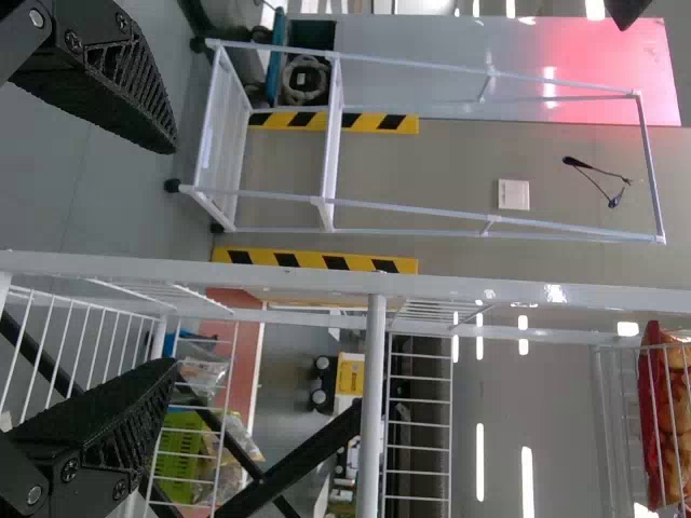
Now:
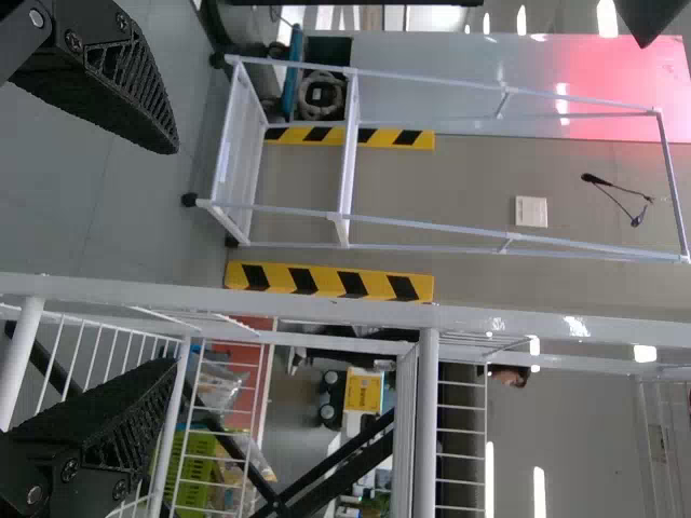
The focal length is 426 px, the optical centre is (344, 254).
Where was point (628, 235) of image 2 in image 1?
[607, 217]
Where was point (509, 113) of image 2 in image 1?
[491, 97]
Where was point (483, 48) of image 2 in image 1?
[470, 30]
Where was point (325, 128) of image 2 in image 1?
[309, 114]
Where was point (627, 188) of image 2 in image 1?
[607, 170]
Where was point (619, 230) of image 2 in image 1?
[598, 212]
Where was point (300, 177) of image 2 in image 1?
[285, 162]
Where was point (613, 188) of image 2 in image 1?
[593, 170]
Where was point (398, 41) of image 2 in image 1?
[386, 24]
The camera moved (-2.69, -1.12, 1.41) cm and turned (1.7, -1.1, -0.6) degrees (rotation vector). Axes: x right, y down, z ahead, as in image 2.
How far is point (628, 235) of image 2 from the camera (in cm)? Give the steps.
Match in image 1: (607, 217)
Lens distortion: small
Without the rotation = (607, 217) rotated by (-1.7, 1.1, 0.6) degrees = (618, 232)
Parallax in x = 618 − 628 = -10 px
Pixels from centre = 618 − 344 = 274 px
Depth = (focal length × move right − pixels from centre × move ahead) ÷ parallax = (426 × (-2.69) − 274 × 1.41) ÷ (-10) = (-1145.94 − 386.34) ÷ (-10) = -1532.28 ÷ (-10) = 153.2 cm
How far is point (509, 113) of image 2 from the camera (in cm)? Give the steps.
Match in image 1: (491, 97)
Lens distortion: small
Without the rotation = (491, 97) rotated by (-1.7, 1.1, 0.6) degrees = (500, 112)
Parallax in x = 500 − 509 = -9 px, too small to triangulate
Estimated depth ≈ 180.9 cm
